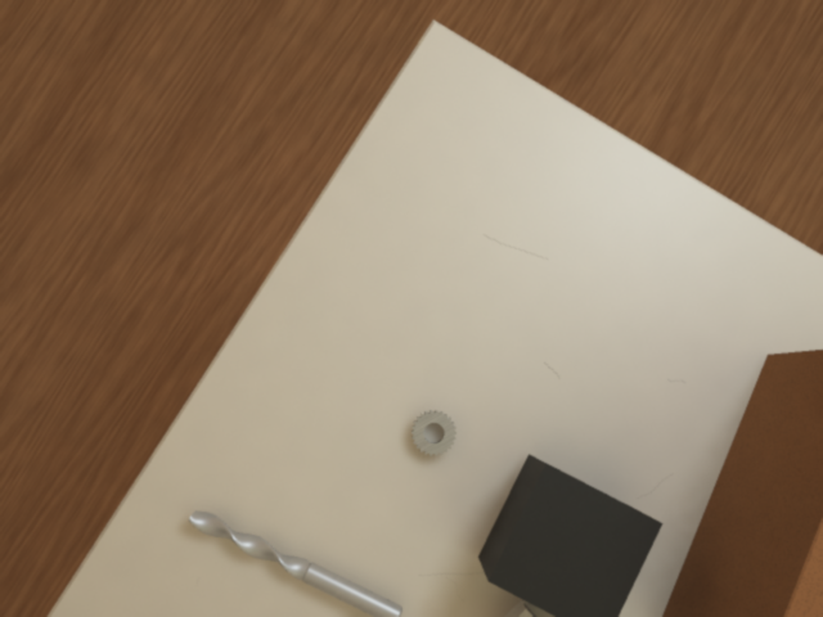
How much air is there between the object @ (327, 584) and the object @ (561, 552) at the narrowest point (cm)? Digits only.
5
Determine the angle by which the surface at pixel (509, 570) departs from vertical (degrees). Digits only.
90
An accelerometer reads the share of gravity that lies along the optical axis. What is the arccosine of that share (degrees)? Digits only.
5
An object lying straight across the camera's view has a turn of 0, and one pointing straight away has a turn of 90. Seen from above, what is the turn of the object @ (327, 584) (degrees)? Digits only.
25
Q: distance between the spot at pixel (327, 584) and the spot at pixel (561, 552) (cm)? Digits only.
13
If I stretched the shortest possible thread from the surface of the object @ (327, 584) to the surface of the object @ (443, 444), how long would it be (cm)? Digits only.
8
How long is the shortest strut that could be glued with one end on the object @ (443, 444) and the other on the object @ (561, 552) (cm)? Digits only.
4
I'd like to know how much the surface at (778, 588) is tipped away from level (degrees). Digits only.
90
